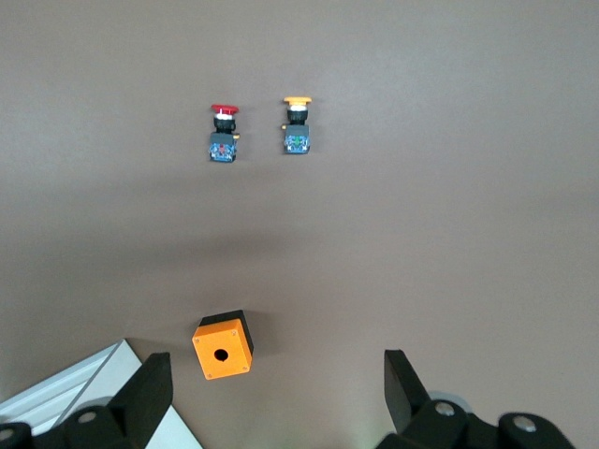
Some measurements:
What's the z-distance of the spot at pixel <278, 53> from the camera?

Roughly 0.506 metres.

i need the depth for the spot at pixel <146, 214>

Roughly 0.564 metres.

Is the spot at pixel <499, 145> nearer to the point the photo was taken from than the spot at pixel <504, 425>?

No.

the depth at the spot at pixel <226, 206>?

Roughly 0.562 metres.

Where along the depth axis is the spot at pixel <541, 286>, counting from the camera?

Roughly 0.598 metres.

